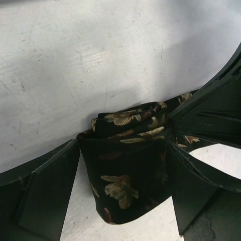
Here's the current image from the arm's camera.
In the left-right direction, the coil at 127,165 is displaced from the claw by 0.2 inches right.
